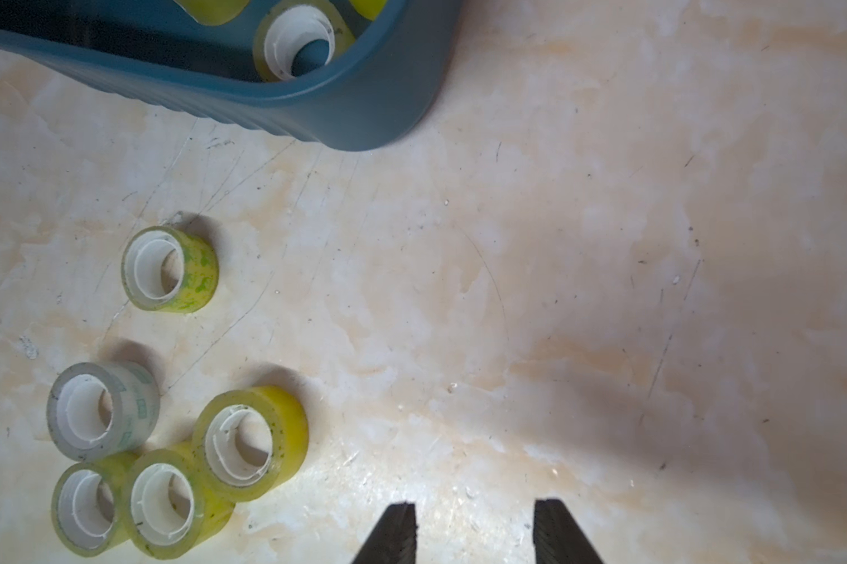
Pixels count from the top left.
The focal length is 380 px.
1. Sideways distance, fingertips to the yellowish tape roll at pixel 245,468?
109 millimetres to the left
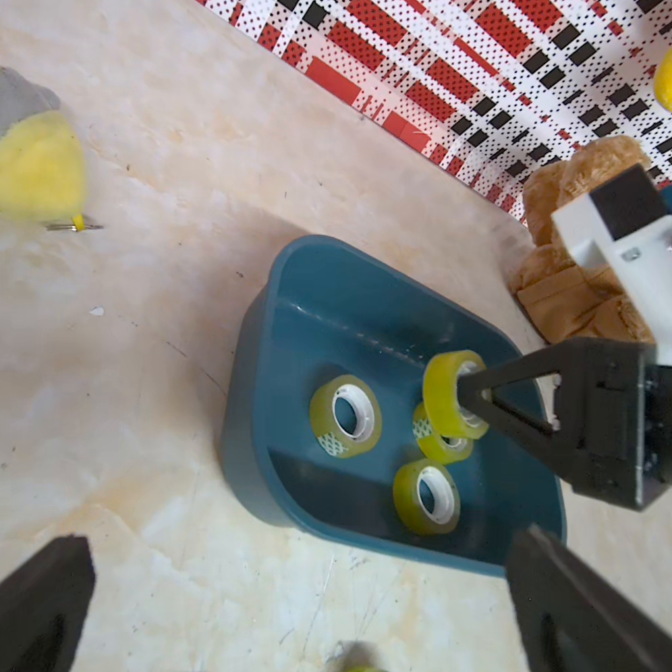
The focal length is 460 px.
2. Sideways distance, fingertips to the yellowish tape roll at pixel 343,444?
28 millimetres to the right
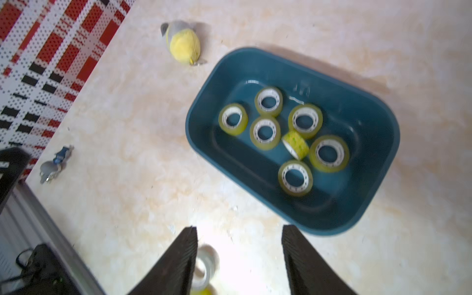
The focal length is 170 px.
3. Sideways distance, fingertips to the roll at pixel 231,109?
9 millimetres to the left
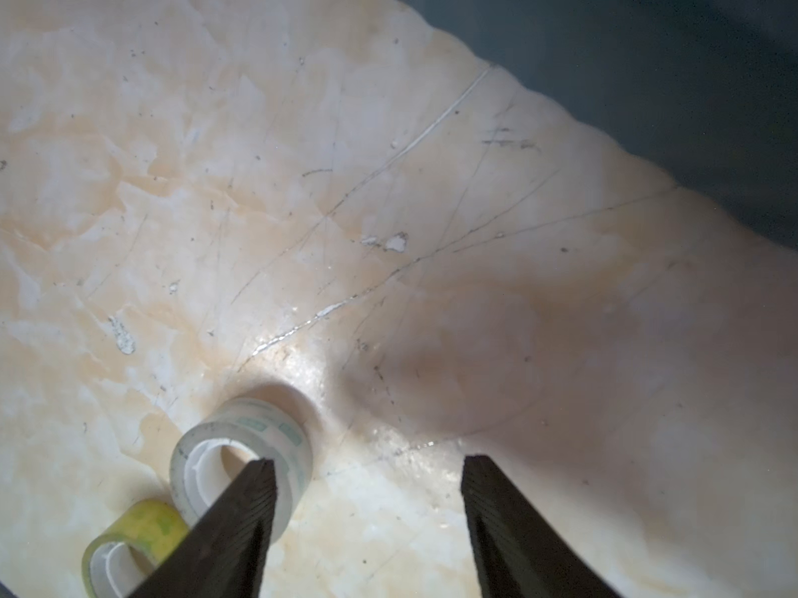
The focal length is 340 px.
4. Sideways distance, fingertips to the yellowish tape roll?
88 millimetres to the left
